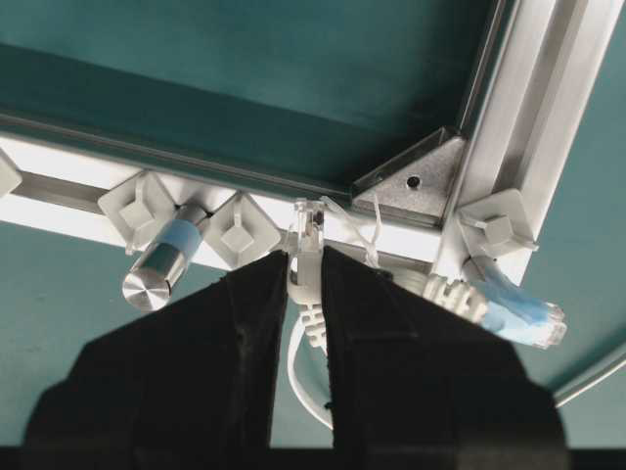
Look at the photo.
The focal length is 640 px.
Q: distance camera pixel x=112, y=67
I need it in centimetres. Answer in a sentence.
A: The distance from the camera to pixel x=112, y=67 is 21.6 cm.
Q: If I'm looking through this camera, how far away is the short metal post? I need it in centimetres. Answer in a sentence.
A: The short metal post is at a depth of 15.6 cm.
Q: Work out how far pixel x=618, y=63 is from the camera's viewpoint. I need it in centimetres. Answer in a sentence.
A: Pixel x=618, y=63 is at a depth of 21.1 cm.
